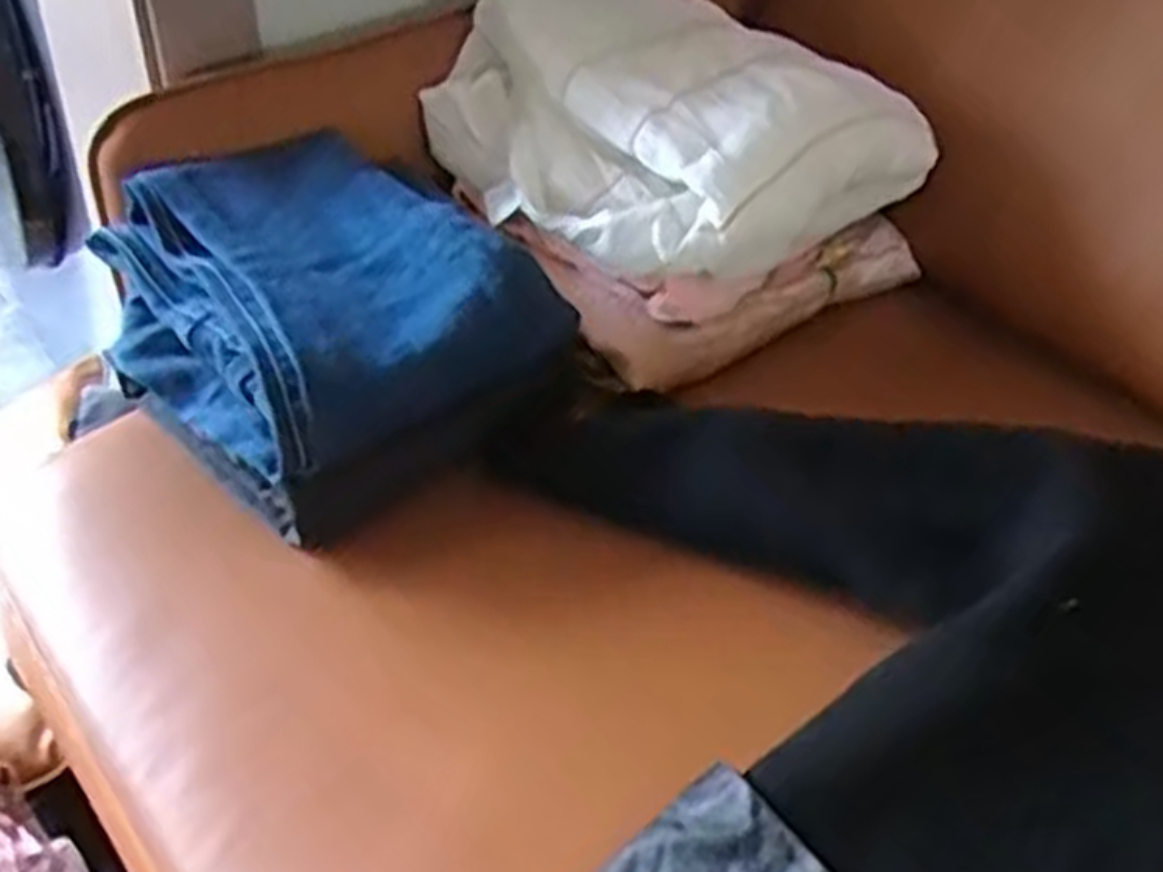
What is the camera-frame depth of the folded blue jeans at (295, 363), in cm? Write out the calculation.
Edge pixels: (124, 180), (540, 393)
Actual size across the line of sight ~ 26.2 cm
Apparent size = sqrt((540 - 124)**2 + (393 - 180)**2) = 467 px
Focal length ~ 1240 px
Depth = focal length * actual size / apparent size = 1240 * 26.2 / 467 = 69.6 cm
